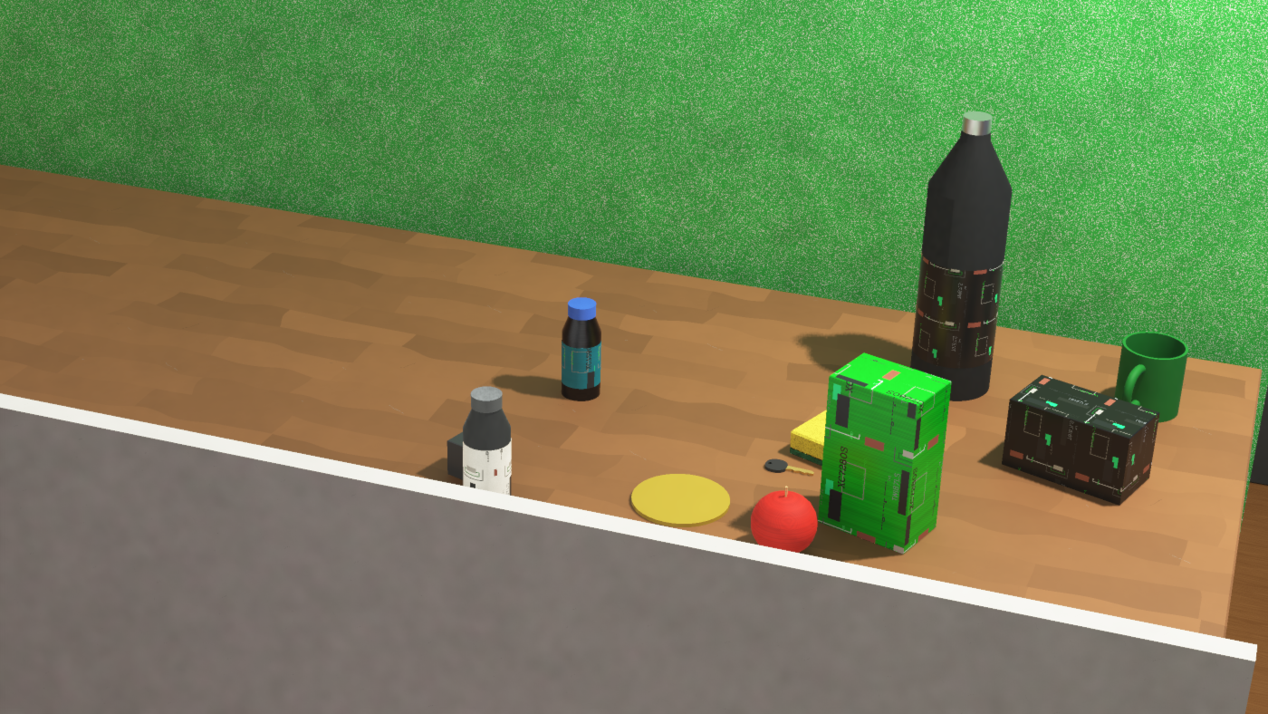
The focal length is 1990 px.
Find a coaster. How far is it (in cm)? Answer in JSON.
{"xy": [680, 500], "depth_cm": 195.1}
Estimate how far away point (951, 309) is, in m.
2.118
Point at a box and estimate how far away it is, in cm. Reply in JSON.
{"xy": [883, 451], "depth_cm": 185.0}
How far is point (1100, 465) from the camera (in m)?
1.968
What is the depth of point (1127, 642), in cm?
131.9
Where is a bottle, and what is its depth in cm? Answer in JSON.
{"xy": [486, 443], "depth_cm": 188.7}
